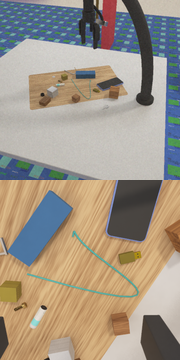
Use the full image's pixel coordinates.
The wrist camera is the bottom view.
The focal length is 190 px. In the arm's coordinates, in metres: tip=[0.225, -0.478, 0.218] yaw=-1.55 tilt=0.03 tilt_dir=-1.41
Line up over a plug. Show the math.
Plug: at (129, 256)
Going straight down, the gripper lands at: (80, 244)
Offset right in the image: about 0.086 m
Offset up in the image: about -0.023 m
Image right, in the arm's axes = (cos(yaw), sin(yaw)) = (cos(-1.55), sin(-1.55)) = (0.021, -1.000)
Image up, in the arm's axes = (-sin(yaw), cos(yaw)) = (1.000, 0.021)
Move = offset right * image right + offset up * image up = 0.086 * (0.021, -1.000) + (-0.023) * (1.000, 0.021) = (-0.021, -0.086) m
Goal = tip + move = (0.225, -0.478) + (-0.021, -0.086) = (0.204, -0.564) m
Distance to move = sqrt((-0.021)^2 + (-0.086)^2) = 0.089 m
Lined up to begin with (within 0.02 m)? 0.089 >= 0.02, so no
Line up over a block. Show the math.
Block: at (40, 228)
Going straight down, the gripper lands at: (80, 244)
Offset right in the image: about -0.060 m
Offset up in the image: about 0.032 m
Image right, in the arm's axes = (cos(yaw), sin(yaw)) = (cos(-1.55), sin(-1.55)) = (0.021, -1.000)
Image up, in the arm's axes = (-sin(yaw), cos(yaw)) = (1.000, 0.021)
Move = offset right * image right + offset up * image up = -0.060 * (0.021, -1.000) + 0.032 * (1.000, 0.021) = (0.031, 0.061) m
Goal = tip + move = (0.225, -0.478) + (0.031, 0.061) = (0.256, -0.417) m
Distance to move = sqrt(0.031^2 + 0.061^2) = 0.068 m
Lined up to begin with (within 0.02 m)? 0.068 >= 0.02, so no
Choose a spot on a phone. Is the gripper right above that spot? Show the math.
Phone: at (132, 209)
Going straight down, the gripper lands at: (80, 244)
Offset right in the image: about 0.087 m
Offset up in the image: about 0.058 m
Image right, in the arm's axes = (cos(yaw), sin(yaw)) = (cos(-1.55), sin(-1.55)) = (0.021, -1.000)
Image up, in the arm's axes = (-sin(yaw), cos(yaw)) = (1.000, 0.021)
Move = offset right * image right + offset up * image up = 0.087 * (0.021, -1.000) + 0.058 * (1.000, 0.021) = (0.060, -0.086) m
Goal = tip + move = (0.225, -0.478) + (0.060, -0.086) = (0.285, -0.564) m
Distance to move = sqrt(0.060^2 + (-0.086)^2) = 0.105 m
Lined up (within 0.02 m)? 0.105 >= 0.02, so no
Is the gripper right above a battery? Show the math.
Battery: at (38, 317)
Going straight down, the gripper lands at: (80, 244)
Offset right in the image: about -0.085 m
Offset up in the image: about -0.138 m
Image right, in the arm's axes = (cos(yaw), sin(yaw)) = (cos(-1.55), sin(-1.55)) = (0.021, -1.000)
Image up, in the arm's axes = (-sin(yaw), cos(yaw)) = (1.000, 0.021)
Move = offset right * image right + offset up * image up = -0.085 * (0.021, -1.000) + (-0.138) * (1.000, 0.021) = (-0.140, 0.082) m
Goal = tip + move = (0.225, -0.478) + (-0.140, 0.082) = (0.085, -0.396) m
Distance to move = sqrt((-0.140)^2 + 0.082^2) = 0.162 m
Lined up (within 0.02 m)? 0.162 >= 0.02, so no
